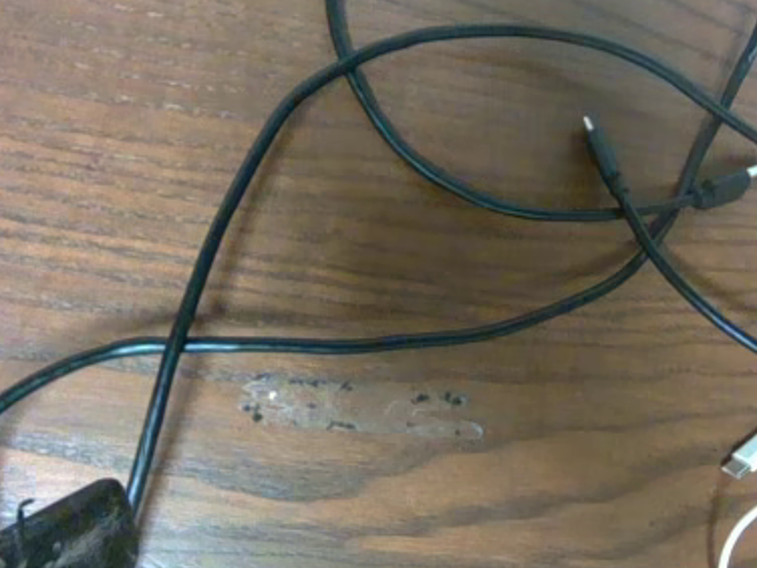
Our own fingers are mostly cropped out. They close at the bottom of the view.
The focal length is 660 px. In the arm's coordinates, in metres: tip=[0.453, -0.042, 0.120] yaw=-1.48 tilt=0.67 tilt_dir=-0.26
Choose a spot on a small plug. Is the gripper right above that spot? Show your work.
Small plug: at (721, 190)
Spot straight below the gripper: (349, 486)
Offset right in the image ~ 0.140 m
Offset up in the image ~ 0.113 m
Image right, in the arm's axes = (cos(yaw), sin(yaw)) = (cos(-1.48), sin(-1.48)) = (0.091, -0.996)
Image up, in the arm's axes = (-sin(yaw), cos(yaw)) = (0.996, 0.091)
Move = offset right * image right + offset up * image up = 0.140 * (0.091, -0.996) + 0.113 * (0.996, 0.091) = (0.125, -0.129) m
Goal = tip + move = (0.453, -0.042) + (0.125, -0.129) = (0.578, -0.171) m
Distance to move = sqrt(0.125**2 + (-0.129)**2) = 0.180 m
Lined up (within 0.02 m)? 0.180 >= 0.02, so no
